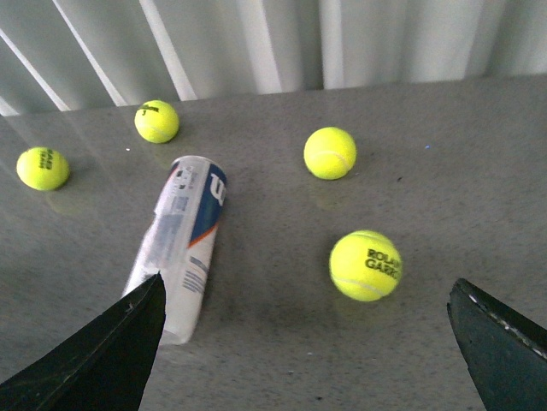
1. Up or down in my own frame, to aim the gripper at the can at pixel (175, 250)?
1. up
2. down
2
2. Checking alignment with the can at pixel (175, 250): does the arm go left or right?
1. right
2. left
2
